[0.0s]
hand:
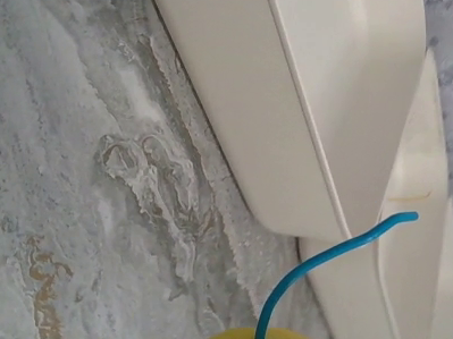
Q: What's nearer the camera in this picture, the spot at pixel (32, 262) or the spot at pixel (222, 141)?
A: the spot at pixel (32, 262)
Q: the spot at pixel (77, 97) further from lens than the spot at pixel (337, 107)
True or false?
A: false
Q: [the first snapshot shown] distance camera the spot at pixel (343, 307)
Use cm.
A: roughly 39.2 cm
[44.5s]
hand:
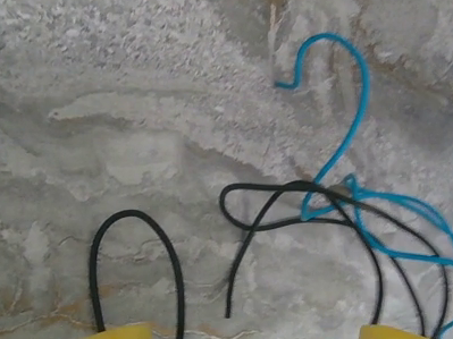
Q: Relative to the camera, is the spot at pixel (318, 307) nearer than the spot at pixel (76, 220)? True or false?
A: false
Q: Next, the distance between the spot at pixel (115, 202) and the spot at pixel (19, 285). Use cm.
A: roughly 3.1 cm
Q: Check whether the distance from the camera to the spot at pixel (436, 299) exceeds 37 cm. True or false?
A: false
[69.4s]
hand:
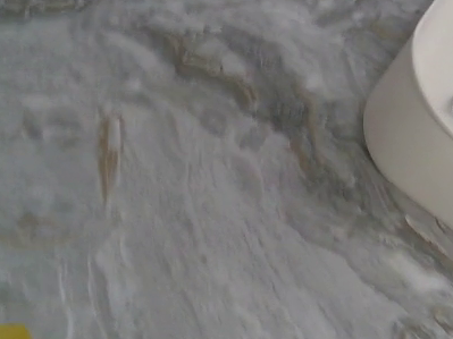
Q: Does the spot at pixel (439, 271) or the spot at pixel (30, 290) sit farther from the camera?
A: the spot at pixel (439, 271)
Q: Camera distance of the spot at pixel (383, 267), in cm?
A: roughly 24.8 cm
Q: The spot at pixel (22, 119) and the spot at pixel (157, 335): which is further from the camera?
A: the spot at pixel (22, 119)
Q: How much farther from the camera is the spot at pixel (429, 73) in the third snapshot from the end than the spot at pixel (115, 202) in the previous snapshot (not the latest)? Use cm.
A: 45.6 cm
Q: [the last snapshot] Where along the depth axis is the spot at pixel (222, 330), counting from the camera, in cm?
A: roughly 21.9 cm
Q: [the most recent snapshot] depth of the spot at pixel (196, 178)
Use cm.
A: roughly 24.9 cm
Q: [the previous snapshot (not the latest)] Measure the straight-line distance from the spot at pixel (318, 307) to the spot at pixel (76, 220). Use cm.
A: roughly 9.1 cm
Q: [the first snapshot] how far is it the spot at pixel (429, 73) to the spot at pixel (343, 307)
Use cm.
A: roughly 35.5 cm
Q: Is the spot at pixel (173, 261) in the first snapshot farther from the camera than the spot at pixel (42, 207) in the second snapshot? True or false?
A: true
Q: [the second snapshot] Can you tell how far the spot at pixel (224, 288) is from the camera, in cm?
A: roughly 13.9 cm
